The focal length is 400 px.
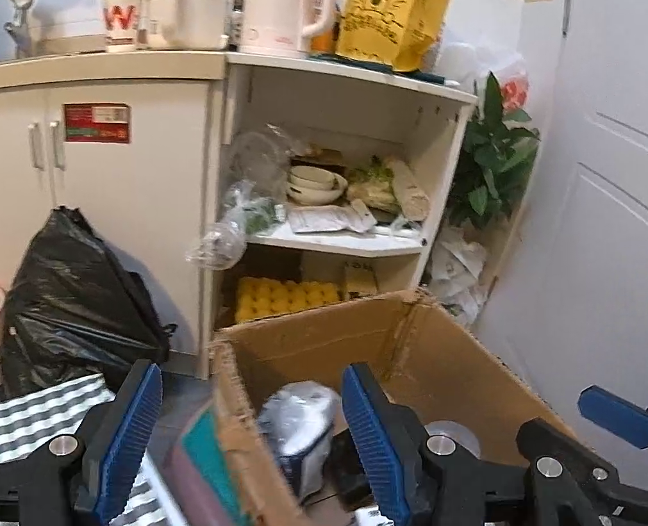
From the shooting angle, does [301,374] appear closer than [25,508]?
No

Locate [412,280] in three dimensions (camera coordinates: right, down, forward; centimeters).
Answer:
(21.8, 4.3, 95.5)

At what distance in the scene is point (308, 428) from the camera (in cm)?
26.2

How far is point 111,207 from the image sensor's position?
2.333ft

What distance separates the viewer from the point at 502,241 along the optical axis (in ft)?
3.56

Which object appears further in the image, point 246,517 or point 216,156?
point 216,156

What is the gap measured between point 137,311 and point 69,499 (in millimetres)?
714

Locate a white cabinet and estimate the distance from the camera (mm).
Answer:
(99, 163), 663 mm

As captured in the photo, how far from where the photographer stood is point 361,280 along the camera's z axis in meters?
1.22

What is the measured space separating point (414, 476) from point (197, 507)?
32.7 cm

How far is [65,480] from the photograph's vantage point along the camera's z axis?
2.36 inches

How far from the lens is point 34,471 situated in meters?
0.06

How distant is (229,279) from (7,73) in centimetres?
81.0

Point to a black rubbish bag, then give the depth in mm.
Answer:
(74, 298), 656 mm

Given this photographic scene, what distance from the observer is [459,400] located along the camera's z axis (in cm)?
37.1

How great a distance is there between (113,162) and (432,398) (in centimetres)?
67.6

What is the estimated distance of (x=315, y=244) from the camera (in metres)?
0.83

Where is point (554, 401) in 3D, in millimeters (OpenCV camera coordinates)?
(568, 318, 793)

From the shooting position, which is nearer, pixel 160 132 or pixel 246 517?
pixel 246 517
